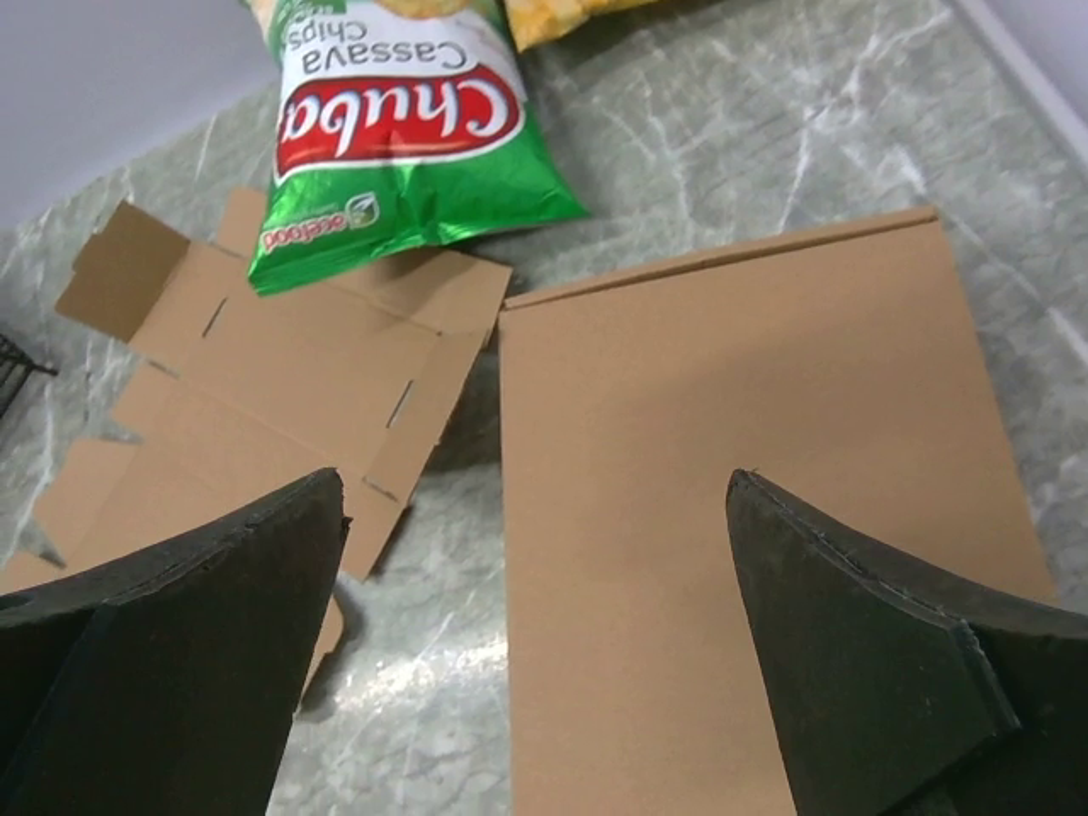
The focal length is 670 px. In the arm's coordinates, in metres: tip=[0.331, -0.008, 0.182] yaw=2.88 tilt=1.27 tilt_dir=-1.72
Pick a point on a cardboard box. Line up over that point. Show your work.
Cardboard box: at (810, 361)
Spot straight below the gripper: (650, 558)
Gap right in the picture: about 0.064 m
Gap up in the picture: about 0.069 m
Picture right, in the arm's axes = (cos(yaw), sin(yaw)) = (cos(2.88), sin(2.88)) = (-0.966, 0.259)
Picture up, in the arm's axes = (-sin(yaw), cos(yaw)) = (-0.259, -0.966)
Move = gap right * picture right + gap up * picture up = 0.064 * (-0.966, 0.259) + 0.069 * (-0.259, -0.966) = (-0.080, -0.050) m
New position = tip + move = (0.331, -0.008) + (-0.080, -0.050) = (0.251, -0.058) m
Distance to move = sqrt((-0.080)^2 + (-0.050)^2) = 0.094 m
Lined up already (within 0.02 m)? 0.094 >= 0.02, so no
